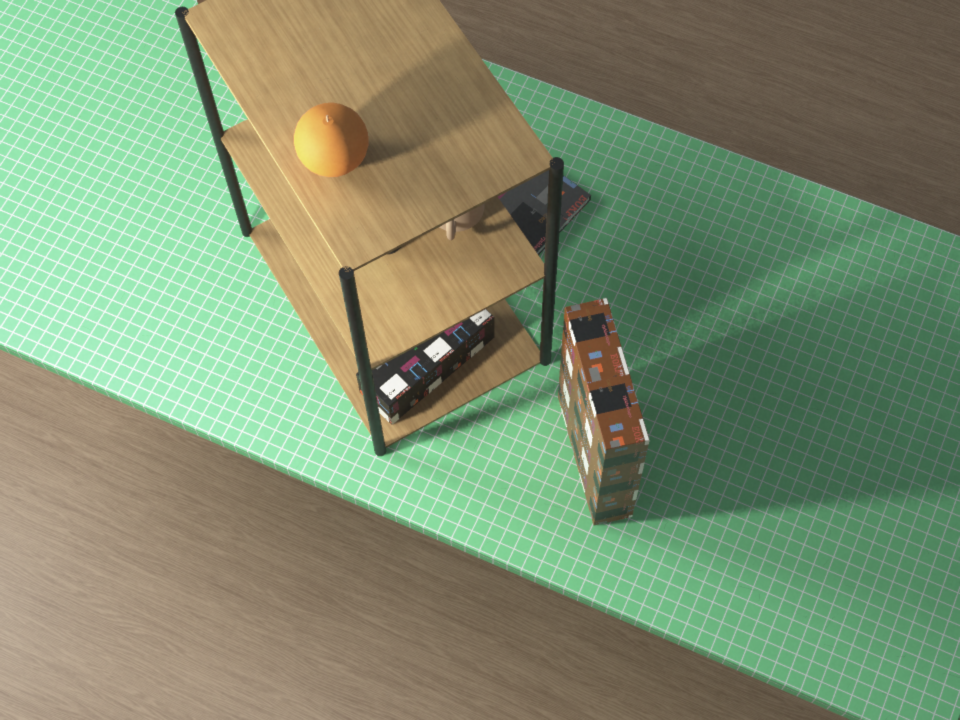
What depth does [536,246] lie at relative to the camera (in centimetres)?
236.8

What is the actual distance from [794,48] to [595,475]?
187.5cm

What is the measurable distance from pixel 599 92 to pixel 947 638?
1799mm

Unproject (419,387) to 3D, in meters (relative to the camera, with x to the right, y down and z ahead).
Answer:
(-0.086, 0.039, 2.234)

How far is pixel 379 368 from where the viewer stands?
2.22 m

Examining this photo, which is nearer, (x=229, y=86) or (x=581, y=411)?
(x=229, y=86)

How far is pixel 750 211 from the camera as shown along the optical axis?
94.78 inches

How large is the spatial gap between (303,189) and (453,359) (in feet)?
1.70

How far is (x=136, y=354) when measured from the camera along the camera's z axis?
232.0 cm

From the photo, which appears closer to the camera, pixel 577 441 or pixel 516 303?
pixel 577 441

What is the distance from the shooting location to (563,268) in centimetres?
237.0

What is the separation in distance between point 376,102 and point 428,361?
1.592ft

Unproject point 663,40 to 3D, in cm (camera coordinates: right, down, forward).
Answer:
(42.4, -73.8, 364.8)

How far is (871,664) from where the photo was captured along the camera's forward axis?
2.11m

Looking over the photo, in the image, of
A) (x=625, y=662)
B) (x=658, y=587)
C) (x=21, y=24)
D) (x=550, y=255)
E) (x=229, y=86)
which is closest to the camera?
(x=229, y=86)

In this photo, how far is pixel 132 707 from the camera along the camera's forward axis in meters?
3.02

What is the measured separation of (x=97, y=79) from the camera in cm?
252.4

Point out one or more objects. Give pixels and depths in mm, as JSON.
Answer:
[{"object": "box", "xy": [428, 365], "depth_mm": 2225}]
